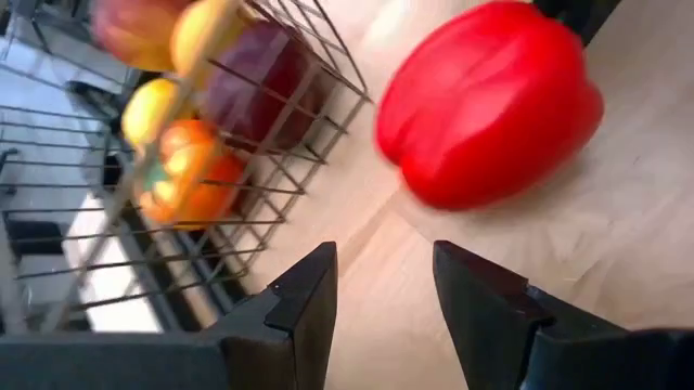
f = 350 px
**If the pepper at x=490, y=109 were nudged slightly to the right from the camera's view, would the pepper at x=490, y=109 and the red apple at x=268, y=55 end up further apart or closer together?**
further apart

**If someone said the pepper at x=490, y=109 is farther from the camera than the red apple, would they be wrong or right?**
wrong

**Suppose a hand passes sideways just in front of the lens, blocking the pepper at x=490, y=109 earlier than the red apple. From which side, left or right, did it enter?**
right

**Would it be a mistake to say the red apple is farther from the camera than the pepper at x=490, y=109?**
no

